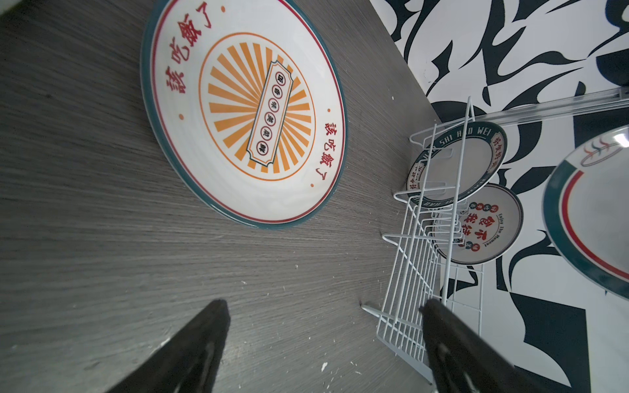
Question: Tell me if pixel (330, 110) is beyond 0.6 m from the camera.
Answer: no

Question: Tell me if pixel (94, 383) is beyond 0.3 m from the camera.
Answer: no

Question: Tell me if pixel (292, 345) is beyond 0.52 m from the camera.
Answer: no

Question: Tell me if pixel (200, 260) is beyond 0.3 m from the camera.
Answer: no

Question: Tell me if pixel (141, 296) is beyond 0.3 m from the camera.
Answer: no

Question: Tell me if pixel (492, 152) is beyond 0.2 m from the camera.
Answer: yes

